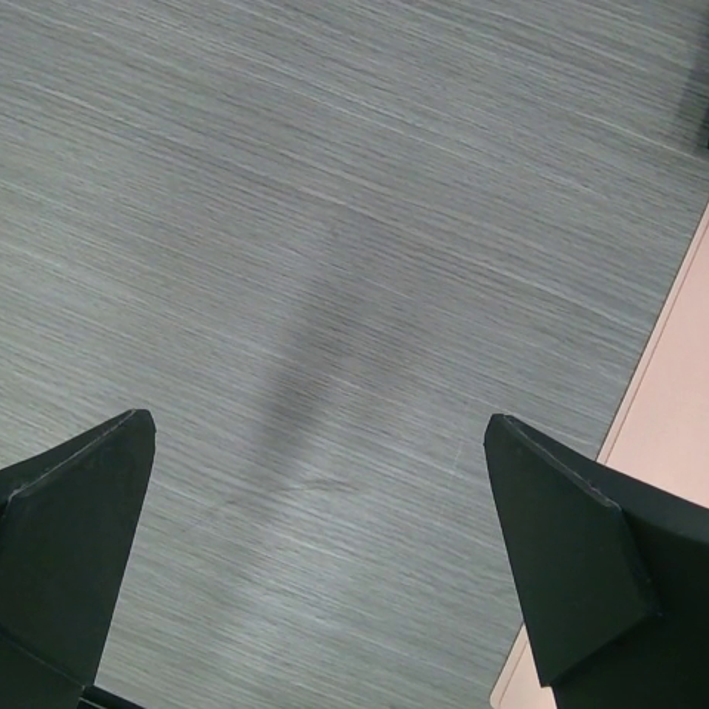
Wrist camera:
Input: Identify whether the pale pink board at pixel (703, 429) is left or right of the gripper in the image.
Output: Should be right.
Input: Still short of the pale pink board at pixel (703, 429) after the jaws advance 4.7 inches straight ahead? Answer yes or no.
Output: No.
